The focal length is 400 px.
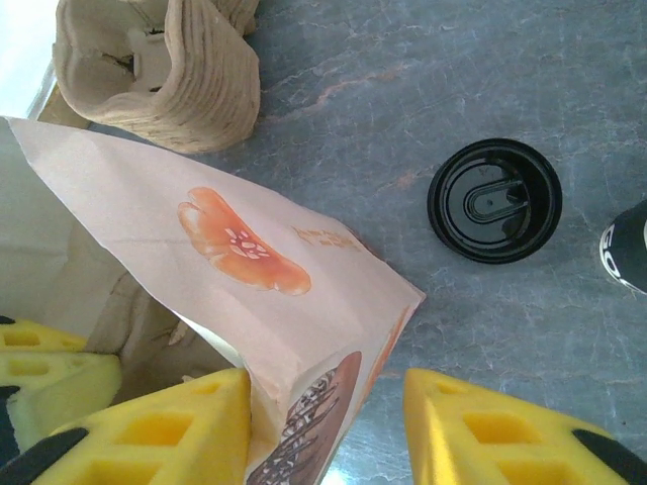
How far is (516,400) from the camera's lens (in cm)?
7.3

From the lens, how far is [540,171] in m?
0.28

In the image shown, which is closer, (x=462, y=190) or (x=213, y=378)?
(x=213, y=378)

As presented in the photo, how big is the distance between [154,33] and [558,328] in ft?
1.27

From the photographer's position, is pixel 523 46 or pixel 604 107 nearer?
pixel 604 107

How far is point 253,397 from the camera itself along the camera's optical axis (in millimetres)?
86

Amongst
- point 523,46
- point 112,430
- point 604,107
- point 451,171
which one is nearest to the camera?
point 112,430

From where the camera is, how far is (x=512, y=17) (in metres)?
0.34

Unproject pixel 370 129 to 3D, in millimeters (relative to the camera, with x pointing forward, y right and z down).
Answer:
(360, 39, -100)

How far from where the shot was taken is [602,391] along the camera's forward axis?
29.5cm

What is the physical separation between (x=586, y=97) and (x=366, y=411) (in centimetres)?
31.7

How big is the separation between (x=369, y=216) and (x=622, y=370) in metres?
0.23

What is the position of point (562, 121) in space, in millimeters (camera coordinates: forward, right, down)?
(318, 191, -96)

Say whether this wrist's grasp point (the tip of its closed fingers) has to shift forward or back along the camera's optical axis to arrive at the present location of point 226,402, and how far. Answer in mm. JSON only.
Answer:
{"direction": "back", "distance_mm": 20}

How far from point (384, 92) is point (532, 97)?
0.12 m

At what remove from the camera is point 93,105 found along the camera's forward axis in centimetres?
27.4

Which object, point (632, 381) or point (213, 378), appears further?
point (632, 381)

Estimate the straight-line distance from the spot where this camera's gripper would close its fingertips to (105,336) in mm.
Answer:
96

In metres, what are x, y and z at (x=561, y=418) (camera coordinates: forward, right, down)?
(0.067, 0.040, 0.031)

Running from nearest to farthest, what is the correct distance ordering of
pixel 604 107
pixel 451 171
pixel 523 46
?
pixel 451 171
pixel 604 107
pixel 523 46

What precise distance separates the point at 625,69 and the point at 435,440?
366 millimetres

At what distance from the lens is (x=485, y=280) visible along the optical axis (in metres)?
0.32

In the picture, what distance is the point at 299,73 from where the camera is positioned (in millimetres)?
383

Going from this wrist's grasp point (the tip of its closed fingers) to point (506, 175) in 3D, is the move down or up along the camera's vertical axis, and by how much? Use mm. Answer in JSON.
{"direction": "up", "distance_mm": 83}

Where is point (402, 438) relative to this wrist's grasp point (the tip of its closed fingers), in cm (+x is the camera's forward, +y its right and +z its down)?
(23.6, 6.3, 13.1)

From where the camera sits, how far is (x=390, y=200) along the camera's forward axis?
34.9cm

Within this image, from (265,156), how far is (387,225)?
138mm
